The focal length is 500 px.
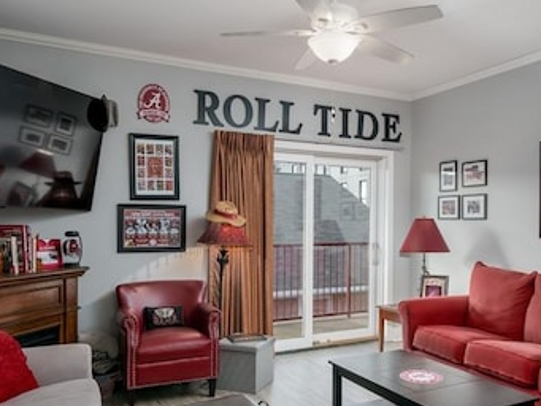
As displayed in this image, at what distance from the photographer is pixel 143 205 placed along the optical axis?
4.42m

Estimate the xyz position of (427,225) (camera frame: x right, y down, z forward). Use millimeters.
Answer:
(1502, 221, 4645)

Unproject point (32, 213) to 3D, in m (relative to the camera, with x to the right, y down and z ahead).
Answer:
(-1.80, 0.09, 4.09)

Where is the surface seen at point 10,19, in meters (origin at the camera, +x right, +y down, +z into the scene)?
(-1.78, -1.26, 3.79)

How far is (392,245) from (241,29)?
2.83 metres

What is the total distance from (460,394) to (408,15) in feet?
6.39

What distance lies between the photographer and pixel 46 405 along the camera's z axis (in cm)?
233

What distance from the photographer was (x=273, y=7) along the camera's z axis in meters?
3.31

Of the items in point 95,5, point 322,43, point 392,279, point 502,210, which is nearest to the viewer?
point 322,43

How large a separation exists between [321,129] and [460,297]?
7.01ft

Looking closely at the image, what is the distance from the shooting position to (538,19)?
10.9ft

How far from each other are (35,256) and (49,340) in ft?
1.95

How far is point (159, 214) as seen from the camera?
176 inches

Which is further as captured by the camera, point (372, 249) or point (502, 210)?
point (372, 249)

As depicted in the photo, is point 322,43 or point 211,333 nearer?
point 322,43

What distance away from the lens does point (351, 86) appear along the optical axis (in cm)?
516

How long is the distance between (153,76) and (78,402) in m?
2.90

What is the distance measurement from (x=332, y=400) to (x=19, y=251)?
235 centimetres

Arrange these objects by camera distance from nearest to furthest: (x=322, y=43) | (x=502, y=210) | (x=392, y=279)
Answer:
(x=322, y=43), (x=502, y=210), (x=392, y=279)

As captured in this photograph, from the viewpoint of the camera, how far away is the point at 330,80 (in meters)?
5.00

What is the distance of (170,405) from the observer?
3.59 m

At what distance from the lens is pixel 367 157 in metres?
5.43
